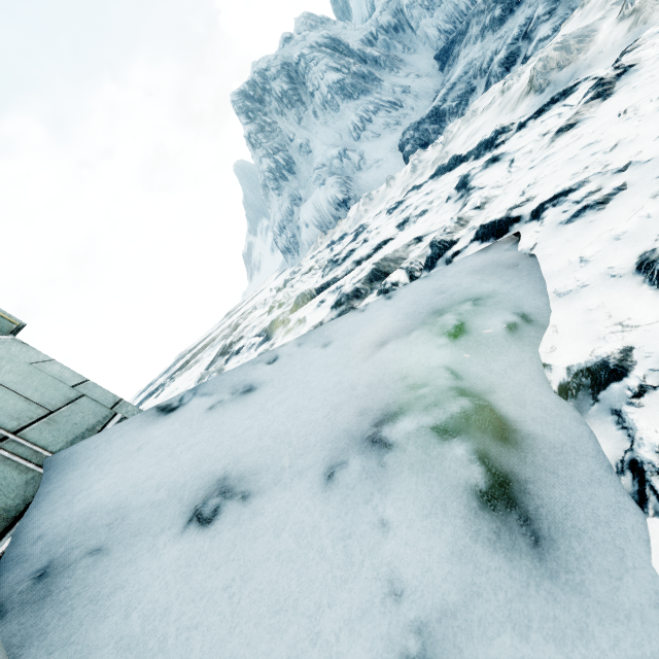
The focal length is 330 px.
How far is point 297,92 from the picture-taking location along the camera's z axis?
21.0 metres

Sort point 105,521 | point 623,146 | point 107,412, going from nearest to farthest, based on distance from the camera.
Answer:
point 105,521
point 623,146
point 107,412

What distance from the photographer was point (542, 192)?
262 centimetres

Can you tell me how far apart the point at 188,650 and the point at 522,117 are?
326 inches

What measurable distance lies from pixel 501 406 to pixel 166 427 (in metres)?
1.66

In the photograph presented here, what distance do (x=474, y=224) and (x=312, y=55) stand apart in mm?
22936

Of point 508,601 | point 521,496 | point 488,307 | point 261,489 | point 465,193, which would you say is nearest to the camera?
point 508,601

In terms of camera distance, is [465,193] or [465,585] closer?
[465,585]

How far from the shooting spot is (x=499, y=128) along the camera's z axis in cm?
644

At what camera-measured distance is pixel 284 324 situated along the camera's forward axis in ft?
21.3

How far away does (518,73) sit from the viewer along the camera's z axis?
8.09 meters

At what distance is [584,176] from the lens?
87.7 inches

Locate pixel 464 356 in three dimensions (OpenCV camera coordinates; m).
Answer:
(0.59, 0.12, 1.42)

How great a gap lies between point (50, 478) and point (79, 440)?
0.80m

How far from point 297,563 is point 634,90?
5.41m

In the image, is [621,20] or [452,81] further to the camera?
[452,81]

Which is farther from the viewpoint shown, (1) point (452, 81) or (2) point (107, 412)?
(1) point (452, 81)

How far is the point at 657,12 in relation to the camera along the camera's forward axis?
491 centimetres

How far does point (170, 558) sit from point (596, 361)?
5.27 ft

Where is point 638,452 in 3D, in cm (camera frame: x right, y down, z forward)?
(89, 35, 95)

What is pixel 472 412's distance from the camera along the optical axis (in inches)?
42.3

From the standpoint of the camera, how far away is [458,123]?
10.9m

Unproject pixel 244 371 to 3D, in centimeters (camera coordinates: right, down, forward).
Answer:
(-53, 26, 207)
